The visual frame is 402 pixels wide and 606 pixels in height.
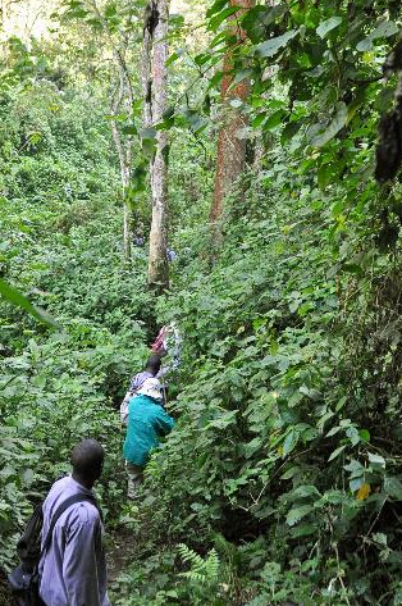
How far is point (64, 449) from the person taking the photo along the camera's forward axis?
6396mm

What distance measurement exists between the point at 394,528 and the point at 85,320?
6.11m

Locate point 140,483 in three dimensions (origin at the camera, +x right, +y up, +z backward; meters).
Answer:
(-0.61, -1.79, -7.00)

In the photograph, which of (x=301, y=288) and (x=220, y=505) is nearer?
(x=220, y=505)

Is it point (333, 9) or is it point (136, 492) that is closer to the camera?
point (333, 9)

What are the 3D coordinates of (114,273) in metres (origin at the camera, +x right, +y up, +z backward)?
(-1.56, 0.53, -12.40)

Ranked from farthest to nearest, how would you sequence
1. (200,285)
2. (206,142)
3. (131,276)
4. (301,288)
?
(206,142)
(131,276)
(200,285)
(301,288)

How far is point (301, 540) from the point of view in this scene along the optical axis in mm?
4556

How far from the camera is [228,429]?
5.50 m

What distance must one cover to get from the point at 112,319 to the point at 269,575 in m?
7.16

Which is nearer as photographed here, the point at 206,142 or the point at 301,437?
the point at 301,437

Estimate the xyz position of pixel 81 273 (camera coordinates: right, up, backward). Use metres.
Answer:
(-2.28, 0.56, -13.06)

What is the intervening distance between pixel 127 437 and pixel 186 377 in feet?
3.44

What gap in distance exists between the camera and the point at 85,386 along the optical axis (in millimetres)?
7485

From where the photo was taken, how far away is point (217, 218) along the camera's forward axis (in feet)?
38.6

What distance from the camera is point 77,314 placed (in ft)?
37.5

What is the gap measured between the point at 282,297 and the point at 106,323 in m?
5.05

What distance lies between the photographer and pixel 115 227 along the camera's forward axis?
15462 mm

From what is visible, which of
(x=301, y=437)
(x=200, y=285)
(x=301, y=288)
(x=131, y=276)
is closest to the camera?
(x=301, y=437)

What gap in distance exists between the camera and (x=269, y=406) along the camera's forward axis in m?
4.36

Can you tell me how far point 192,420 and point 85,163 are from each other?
55.3ft

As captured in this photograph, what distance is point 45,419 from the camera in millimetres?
6460

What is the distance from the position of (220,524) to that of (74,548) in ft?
6.19
